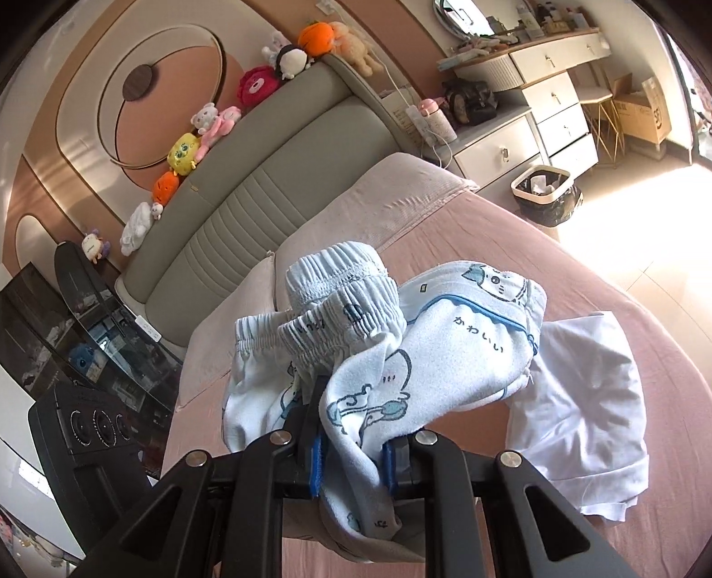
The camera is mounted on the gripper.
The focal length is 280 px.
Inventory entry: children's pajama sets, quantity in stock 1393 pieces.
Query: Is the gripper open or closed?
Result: The gripper is closed on the patterned fabric.
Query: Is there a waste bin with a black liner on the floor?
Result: Yes, there is a bin with a black liner near the white drawers.
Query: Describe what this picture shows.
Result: A black gripper holds a light blue patterned garment with elastic cuffs over a bed with pink bedding, in a bedroom with plush toys along the headboard and white drawers nearby.
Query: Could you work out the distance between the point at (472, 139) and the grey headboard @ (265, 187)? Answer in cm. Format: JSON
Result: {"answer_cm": 76.2}
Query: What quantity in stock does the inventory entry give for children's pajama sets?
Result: The entry gives a quantity of 1393 pieces.
